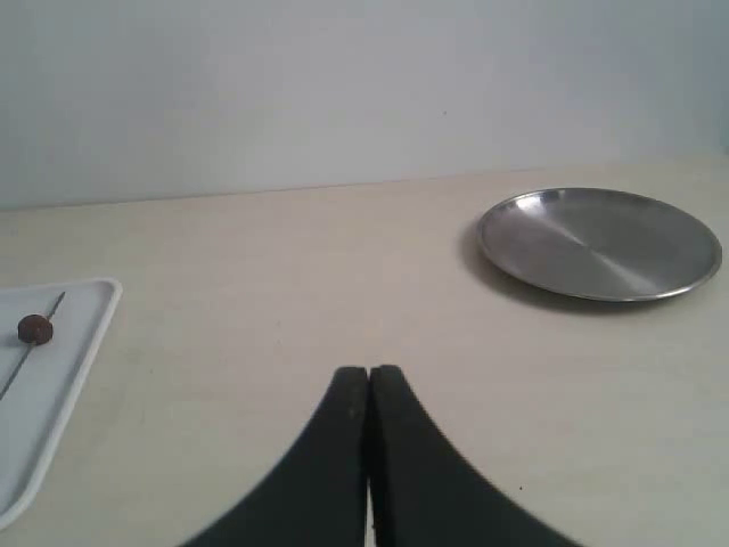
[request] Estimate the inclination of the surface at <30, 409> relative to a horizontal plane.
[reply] 1°
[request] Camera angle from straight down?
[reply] 57°
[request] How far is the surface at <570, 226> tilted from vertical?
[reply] 86°
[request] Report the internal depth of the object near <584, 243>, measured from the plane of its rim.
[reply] 1.3 cm
